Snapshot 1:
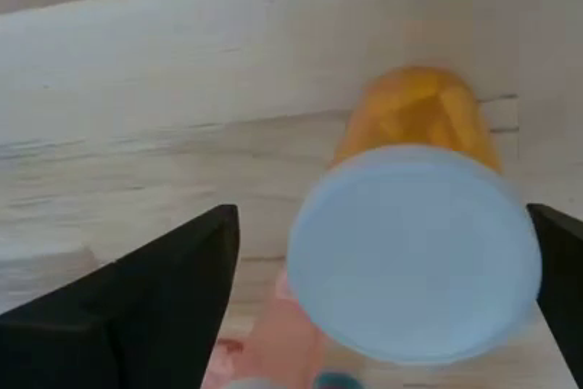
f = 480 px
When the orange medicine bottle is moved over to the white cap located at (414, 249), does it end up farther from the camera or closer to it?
Closer.

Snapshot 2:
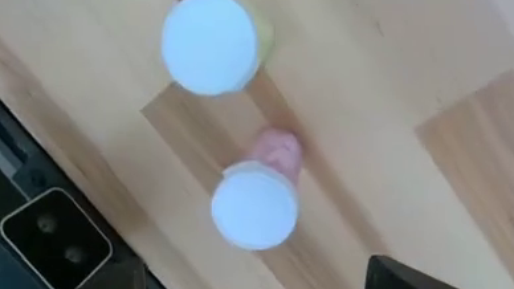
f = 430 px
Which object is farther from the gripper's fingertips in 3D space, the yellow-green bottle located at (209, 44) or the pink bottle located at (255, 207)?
The yellow-green bottle.

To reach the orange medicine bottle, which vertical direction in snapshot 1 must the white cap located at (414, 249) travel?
Up.

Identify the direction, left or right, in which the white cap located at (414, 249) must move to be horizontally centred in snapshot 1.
Left.

